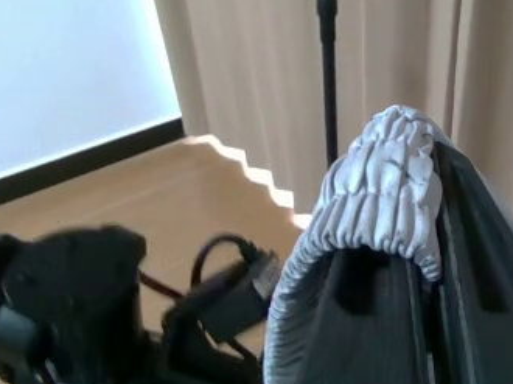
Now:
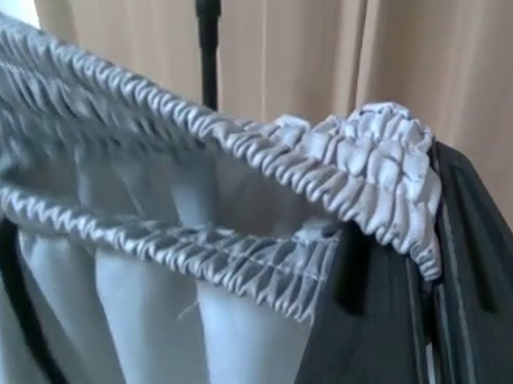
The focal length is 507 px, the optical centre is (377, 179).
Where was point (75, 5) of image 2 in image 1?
[195, 13]
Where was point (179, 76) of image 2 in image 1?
[289, 68]
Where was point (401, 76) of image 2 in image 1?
[497, 53]
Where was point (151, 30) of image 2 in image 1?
[264, 29]
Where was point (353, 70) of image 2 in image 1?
[450, 48]
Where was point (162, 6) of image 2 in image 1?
[273, 7]
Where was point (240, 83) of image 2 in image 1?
[345, 68]
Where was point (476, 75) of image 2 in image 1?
out of view
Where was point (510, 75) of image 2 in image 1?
out of view
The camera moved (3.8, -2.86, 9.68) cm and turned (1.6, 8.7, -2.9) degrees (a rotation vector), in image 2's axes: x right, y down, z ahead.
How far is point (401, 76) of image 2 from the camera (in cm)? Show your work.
Match in image 1: (497, 53)
Lens distortion: small
With the camera's turn undone = (497, 53) rotated by (-1.6, -8.7, 2.9) degrees = (423, 75)
Parallax in x = 423 − 401 = 22 px
Pixels from centre = 423 − 377 = 46 px
Depth = (focal length × move right − pixels from centre × move ahead) ÷ parallax = (507 × 3.8 − 46 × 9.68) ÷ 22 = (1926.6 − 445.28) ÷ 22 = 1481.32 ÷ 22 = 67.3 cm
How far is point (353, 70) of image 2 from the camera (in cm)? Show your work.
Match in image 1: (450, 48)
Lens distortion: small
With the camera's turn undone = (450, 48) rotated by (-1.6, -8.7, 2.9) degrees = (378, 66)
Parallax in x = 378 − 353 = 25 px
Pixels from centre = 378 − 377 = 1 px
Depth = (focal length × move right − pixels from centre × move ahead) ÷ parallax = (507 × 3.8 − 1 × 9.68) ÷ 25 = (1926.6 − 9.68) ÷ 25 = 1916.92 ÷ 25 = 76.7 cm
